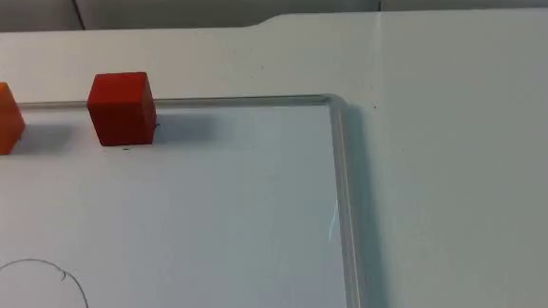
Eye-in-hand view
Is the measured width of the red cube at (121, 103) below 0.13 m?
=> yes
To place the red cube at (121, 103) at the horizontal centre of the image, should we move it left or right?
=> right
